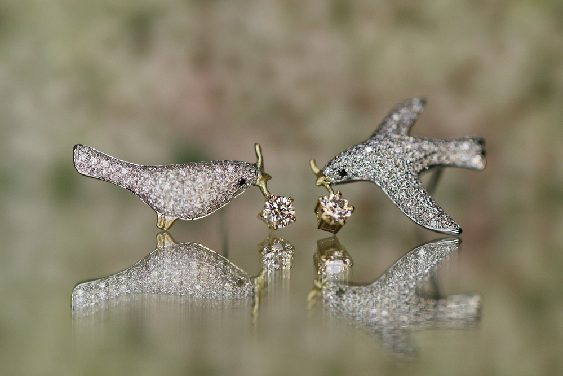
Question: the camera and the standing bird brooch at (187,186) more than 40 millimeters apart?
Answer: yep

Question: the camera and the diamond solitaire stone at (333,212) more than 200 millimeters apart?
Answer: nope

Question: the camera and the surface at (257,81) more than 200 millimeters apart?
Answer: nope

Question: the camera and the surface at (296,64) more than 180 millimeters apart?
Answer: nope

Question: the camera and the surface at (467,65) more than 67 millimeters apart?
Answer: yep

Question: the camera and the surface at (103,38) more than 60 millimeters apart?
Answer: yep

